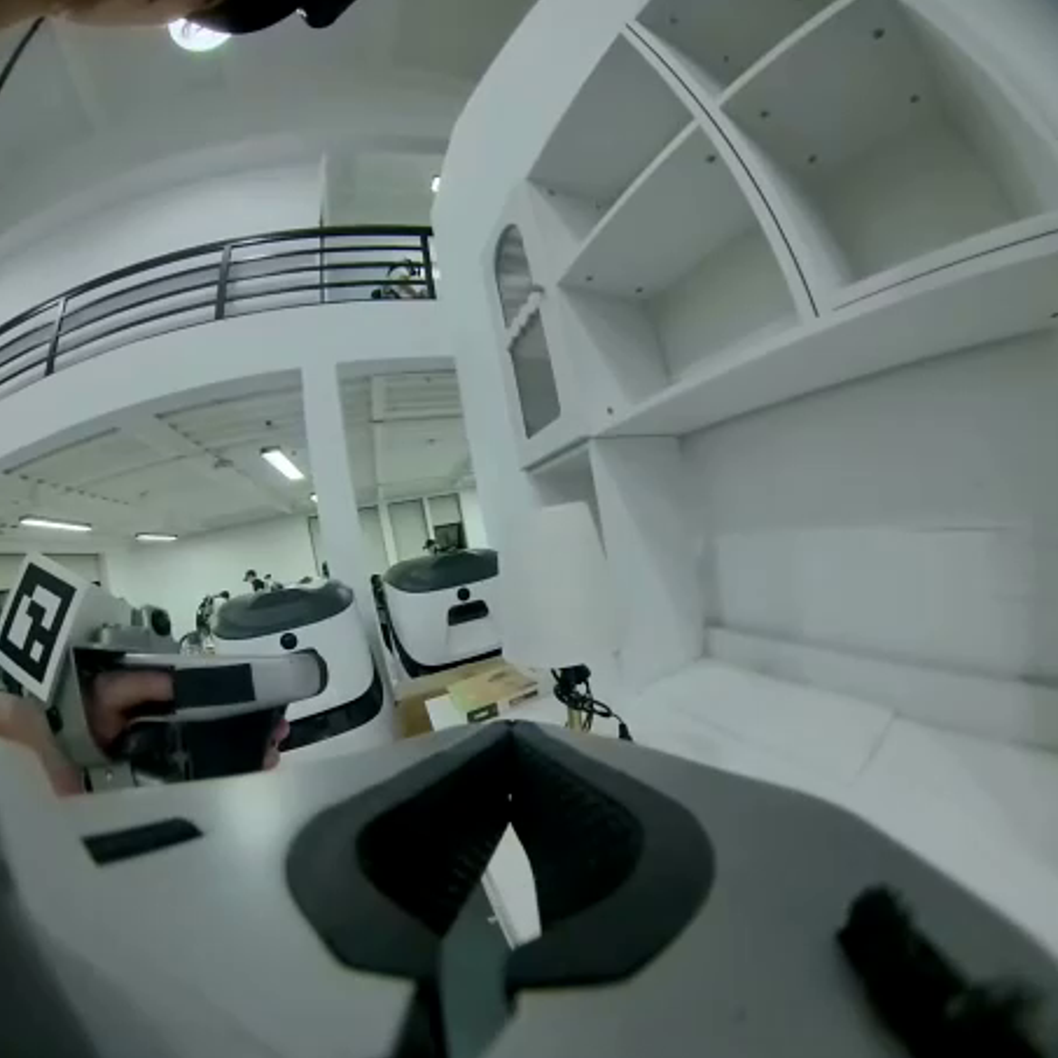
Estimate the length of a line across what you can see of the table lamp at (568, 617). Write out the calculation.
Real size ≈ 12.8 cm
Edge pixels: (503, 625), (614, 612)
Size in the image = √((614 - 503)² + (625 - 612)²) = 112 px
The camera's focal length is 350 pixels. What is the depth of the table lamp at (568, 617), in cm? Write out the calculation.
Depth = focal length × real size / size in the image = 350 × 12.8 / 112 = 40.0 cm
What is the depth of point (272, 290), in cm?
198.6
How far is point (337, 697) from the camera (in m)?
1.076
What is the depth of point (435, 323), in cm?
224.3
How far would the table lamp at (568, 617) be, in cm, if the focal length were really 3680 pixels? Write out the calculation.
Depth = focal length × real size / size in the image = 3680 × 12.8 / 112 = 420.6 cm
